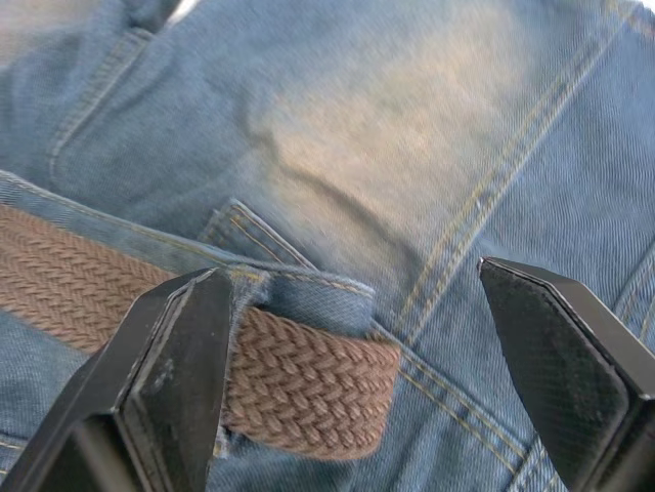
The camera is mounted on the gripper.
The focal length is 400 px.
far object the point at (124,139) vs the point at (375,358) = The point at (124,139).
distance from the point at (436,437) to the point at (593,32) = 20.6 cm.
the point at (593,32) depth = 19.9 cm.
